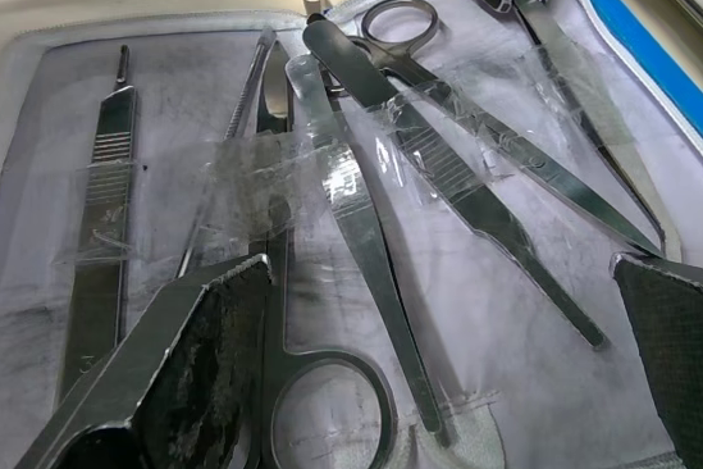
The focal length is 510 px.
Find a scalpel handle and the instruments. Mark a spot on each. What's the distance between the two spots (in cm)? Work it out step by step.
Scalpel handle: at (105, 194), depth ≈ 12.3 cm
Instruments: at (368, 232), depth ≈ 11.7 cm
Offset in the image plane ≈ 6.5 cm
Depth offset = 12.3 - 11.7 = 0.6 cm
Total distance = √(offset in the image plane² + depth offset²) = √(6.5² + 0.6²) = 6.5 cm
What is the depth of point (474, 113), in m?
0.137
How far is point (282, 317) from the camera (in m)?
0.107
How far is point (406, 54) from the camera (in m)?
0.161
